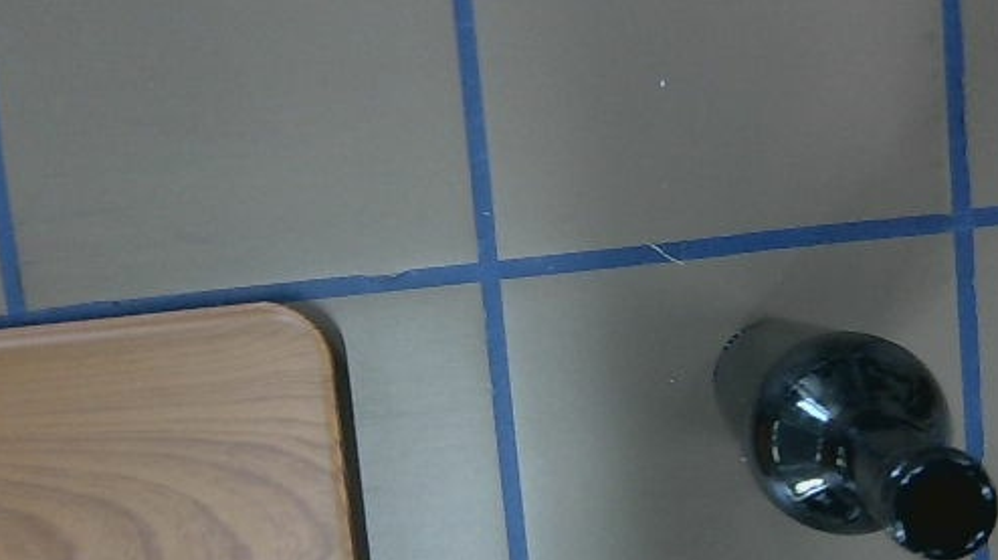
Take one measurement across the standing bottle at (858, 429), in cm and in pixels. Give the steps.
Actual size ≈ 7.2 cm
Endpoints: (832, 532), (881, 338)
Size in the image = √((881 - 832)² + (532 - 338)²) = 200 px
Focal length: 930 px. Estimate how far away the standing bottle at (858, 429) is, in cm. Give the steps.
Distance = focal length · actual size / size in the image = 930 · 7.2 / 200 = 33.5 cm
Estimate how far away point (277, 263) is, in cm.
47.5
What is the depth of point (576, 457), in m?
0.486
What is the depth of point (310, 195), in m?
0.472
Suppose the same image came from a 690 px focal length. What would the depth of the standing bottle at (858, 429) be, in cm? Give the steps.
Distance = focal length · actual size / size in the image = 690 · 7.2 / 200 = 24.8 cm
